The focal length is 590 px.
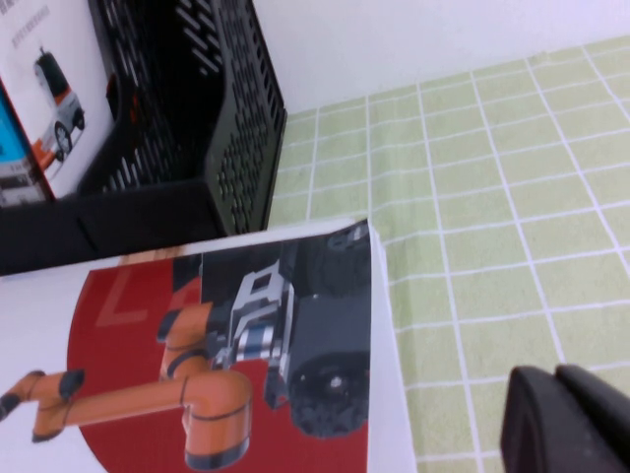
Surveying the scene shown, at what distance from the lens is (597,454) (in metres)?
0.08

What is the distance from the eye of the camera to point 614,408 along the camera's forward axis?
93 mm

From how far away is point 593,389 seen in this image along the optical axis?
0.326 ft

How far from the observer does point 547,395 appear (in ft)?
0.32
